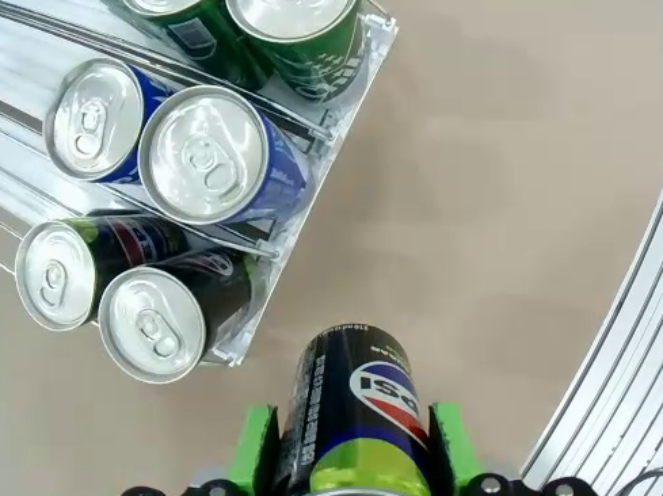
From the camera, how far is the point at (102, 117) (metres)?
Approximately 0.179 metres.
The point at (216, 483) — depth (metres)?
I'd estimate 0.103 metres.
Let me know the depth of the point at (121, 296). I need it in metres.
Its depth is about 0.201 metres.
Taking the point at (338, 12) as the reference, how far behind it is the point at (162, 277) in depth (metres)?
0.029 metres.
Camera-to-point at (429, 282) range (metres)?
0.316 metres, roughly.
